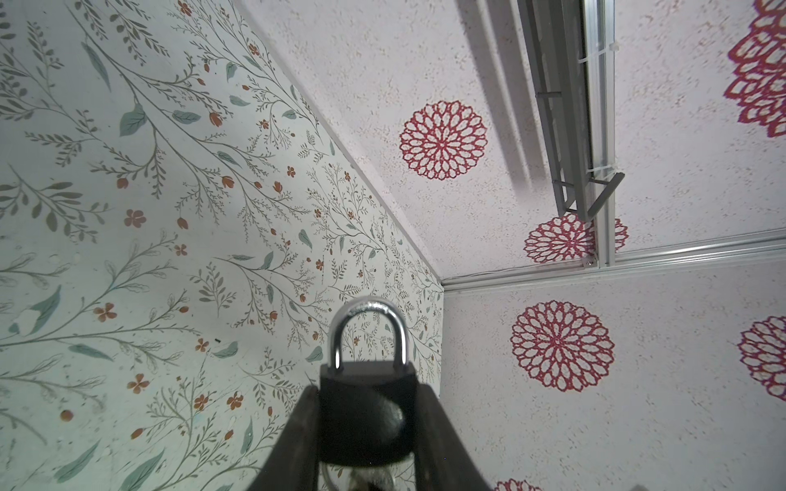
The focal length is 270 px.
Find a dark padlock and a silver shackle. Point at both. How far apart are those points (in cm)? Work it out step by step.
Dark padlock: at (367, 391), depth ~ 8.5 cm
Silver shackle: at (364, 304), depth ~ 9.2 cm
Offset in the image plane ~ 2.4 cm
Depth offset = 9.2 - 8.5 = 0.7 cm
Distance = sqrt(offset in the image plane**2 + depth offset**2) = sqrt(2.4**2 + 0.7**2) = 2.5 cm
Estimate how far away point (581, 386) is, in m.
0.605
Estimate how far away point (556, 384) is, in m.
0.631
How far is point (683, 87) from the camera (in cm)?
40.2
